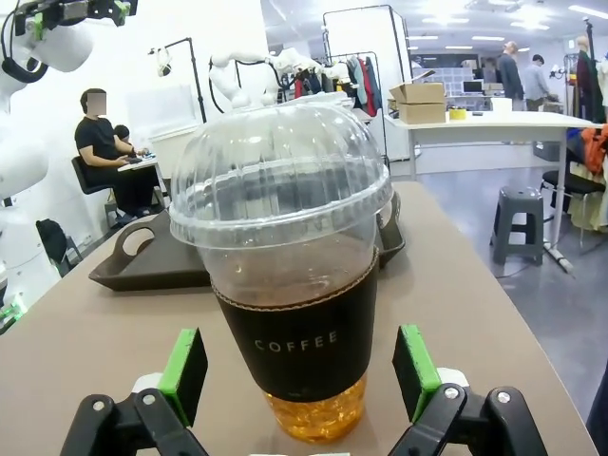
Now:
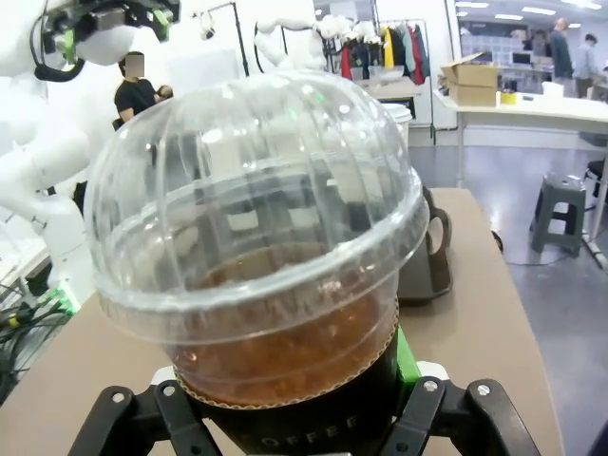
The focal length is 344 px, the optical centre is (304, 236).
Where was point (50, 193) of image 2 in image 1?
[7, 204]
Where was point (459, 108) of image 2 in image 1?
[409, 126]
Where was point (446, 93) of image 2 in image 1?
[396, 116]
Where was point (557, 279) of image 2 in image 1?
[522, 288]
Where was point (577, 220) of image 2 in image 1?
[536, 230]
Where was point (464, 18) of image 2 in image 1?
[414, 52]
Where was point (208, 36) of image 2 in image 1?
[165, 72]
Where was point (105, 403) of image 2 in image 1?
on the gripper
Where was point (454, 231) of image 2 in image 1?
[406, 211]
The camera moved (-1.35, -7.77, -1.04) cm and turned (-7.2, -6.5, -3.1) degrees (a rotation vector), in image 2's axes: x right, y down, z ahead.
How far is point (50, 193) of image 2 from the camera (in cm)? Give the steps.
In image 1: (7, 204)
Lens distortion: too large to triangulate
Estimated depth: about 62.8 cm
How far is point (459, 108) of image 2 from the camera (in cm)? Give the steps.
In image 1: (409, 126)
Lens distortion: too large to triangulate
Estimated depth: about 127.9 cm
